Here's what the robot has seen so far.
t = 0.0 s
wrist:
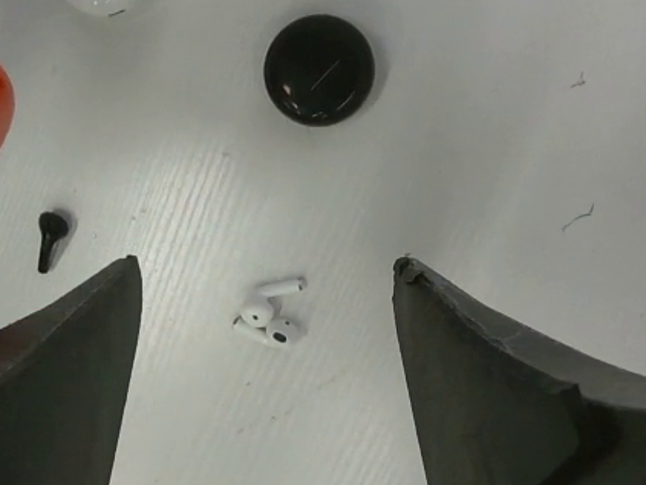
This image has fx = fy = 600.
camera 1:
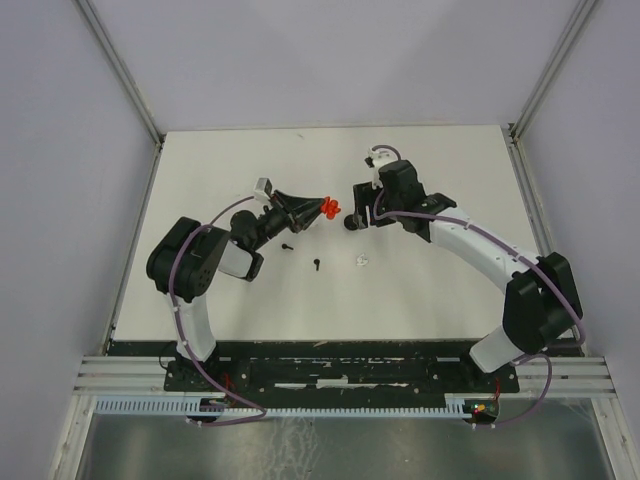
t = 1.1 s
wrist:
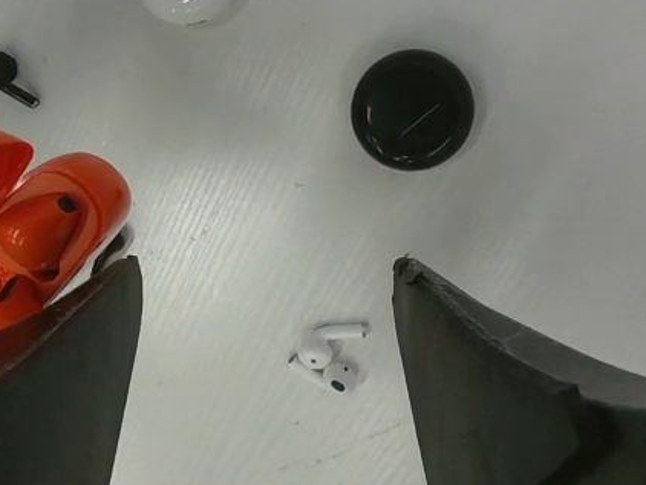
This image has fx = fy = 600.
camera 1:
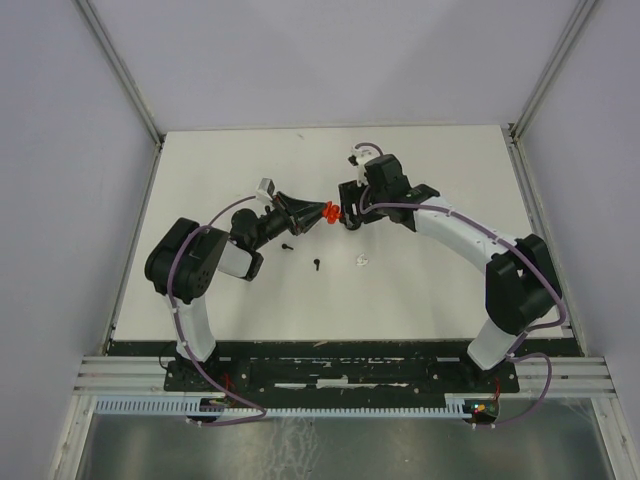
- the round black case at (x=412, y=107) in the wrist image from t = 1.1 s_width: 1.9 inches
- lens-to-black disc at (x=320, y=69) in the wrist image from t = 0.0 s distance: 10.1 inches
